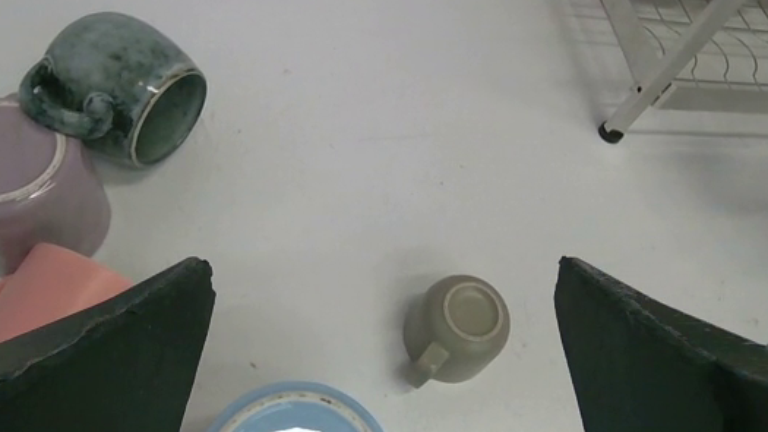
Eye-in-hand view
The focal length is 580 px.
What gripper opening do I need for the taupe cup seen at x=458, y=330?
Options: 7.1 cm | 12.9 cm | 3.9 cm
-> 7.1 cm
Quick one: depth of the mauve cup seen at x=15, y=185?
Options: 68.5 cm | 31.2 cm
-> 31.2 cm
What's the depth to the dark grey-green cup seen at x=113, y=85?
Options: 35.4 cm | 50.4 cm
-> 35.4 cm
